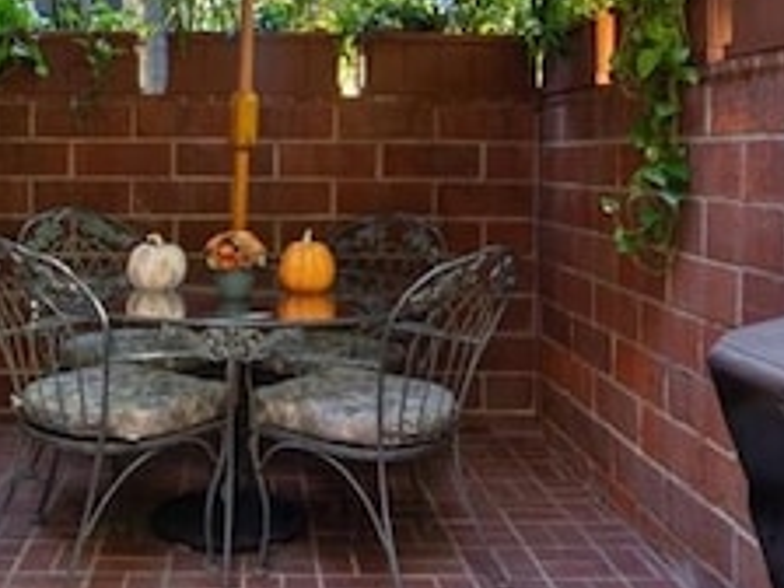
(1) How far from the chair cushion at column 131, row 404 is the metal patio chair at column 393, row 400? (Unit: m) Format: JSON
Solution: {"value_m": 0.68}
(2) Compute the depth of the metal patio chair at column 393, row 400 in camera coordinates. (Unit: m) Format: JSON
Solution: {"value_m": 3.16}
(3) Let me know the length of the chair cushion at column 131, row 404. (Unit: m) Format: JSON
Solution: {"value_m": 0.55}
